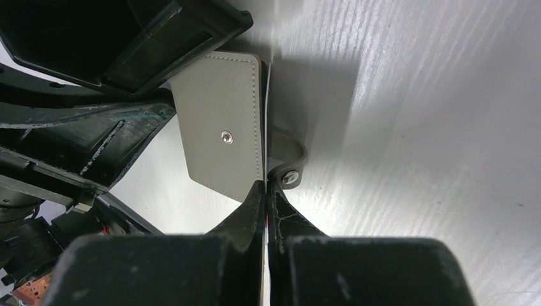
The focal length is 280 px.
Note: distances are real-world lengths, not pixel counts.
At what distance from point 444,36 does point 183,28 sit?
10.4 cm

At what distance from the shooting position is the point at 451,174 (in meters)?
0.122

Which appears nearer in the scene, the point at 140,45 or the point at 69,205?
the point at 140,45

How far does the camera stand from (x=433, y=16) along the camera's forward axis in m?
0.100

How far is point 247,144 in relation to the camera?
0.167 metres

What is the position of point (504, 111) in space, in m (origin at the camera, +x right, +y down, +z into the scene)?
(0.086, -0.016, 0.100)

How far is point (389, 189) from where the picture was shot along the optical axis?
5.62 inches

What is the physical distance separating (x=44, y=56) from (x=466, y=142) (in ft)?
0.705

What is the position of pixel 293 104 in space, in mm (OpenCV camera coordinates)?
(14, -28, 153)

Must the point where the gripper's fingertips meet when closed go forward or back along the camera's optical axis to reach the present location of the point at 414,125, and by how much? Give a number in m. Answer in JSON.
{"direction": "back", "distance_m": 0.028}

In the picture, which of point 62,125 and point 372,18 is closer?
point 372,18

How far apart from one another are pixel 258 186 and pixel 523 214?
112mm

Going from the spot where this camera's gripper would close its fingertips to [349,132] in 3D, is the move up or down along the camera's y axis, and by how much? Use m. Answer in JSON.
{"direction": "up", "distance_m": 0.028}

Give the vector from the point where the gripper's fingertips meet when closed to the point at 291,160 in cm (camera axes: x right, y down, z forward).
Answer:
(1.5, -1.3, 1.6)

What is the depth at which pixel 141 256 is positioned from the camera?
0.033 metres

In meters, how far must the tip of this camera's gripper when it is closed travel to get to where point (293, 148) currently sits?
0.030

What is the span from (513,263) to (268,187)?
0.116 meters

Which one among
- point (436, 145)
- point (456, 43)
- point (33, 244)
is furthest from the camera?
point (33, 244)

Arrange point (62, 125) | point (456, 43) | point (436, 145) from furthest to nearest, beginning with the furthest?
point (62, 125), point (436, 145), point (456, 43)

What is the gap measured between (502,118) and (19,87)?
251 millimetres

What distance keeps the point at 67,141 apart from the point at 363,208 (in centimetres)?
19.5

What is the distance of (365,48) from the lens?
0.118 meters

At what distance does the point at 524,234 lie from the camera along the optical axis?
4.56 inches

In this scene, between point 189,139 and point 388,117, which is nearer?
point 388,117

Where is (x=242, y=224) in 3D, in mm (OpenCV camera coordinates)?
(-8, 22, 86)

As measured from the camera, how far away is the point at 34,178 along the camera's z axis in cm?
17.9

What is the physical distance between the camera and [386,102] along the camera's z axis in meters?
0.124
